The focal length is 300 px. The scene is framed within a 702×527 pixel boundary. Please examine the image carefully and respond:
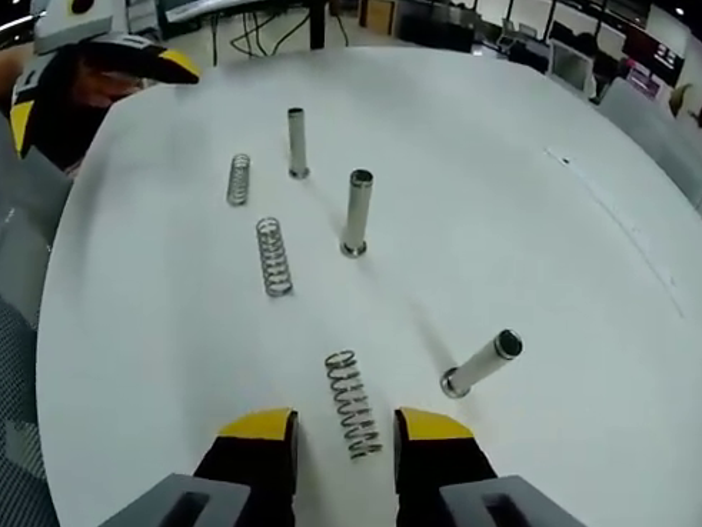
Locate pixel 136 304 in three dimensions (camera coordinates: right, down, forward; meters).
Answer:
(-0.135, 0.025, 0.156)

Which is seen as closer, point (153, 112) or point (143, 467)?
point (143, 467)

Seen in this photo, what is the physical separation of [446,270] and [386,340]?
0.064m

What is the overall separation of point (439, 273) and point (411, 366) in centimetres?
6.5

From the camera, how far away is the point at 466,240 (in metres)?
0.206

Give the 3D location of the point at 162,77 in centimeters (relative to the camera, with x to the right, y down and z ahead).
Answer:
(-15.5, -16.0, 18.3)

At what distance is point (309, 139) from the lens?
274 millimetres

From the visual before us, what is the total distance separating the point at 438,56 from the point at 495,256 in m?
0.622

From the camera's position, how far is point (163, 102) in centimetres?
35.6

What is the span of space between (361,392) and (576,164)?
41.0 cm

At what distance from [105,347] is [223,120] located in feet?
0.893

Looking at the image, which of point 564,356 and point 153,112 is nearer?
point 564,356

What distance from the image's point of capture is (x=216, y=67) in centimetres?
45.3

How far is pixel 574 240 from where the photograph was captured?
0.221 metres

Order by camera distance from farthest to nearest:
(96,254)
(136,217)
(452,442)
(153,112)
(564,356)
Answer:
(153,112) → (136,217) → (96,254) → (564,356) → (452,442)

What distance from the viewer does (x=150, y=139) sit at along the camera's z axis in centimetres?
28.2

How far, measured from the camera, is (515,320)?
16.9cm

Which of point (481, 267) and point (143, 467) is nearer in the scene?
point (143, 467)

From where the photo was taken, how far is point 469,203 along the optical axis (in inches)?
9.14

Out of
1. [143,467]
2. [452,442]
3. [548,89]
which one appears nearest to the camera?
[452,442]

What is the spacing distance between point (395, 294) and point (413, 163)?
0.141 m

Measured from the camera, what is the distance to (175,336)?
0.483ft

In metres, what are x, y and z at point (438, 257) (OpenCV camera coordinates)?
(0.057, -0.004, 0.194)
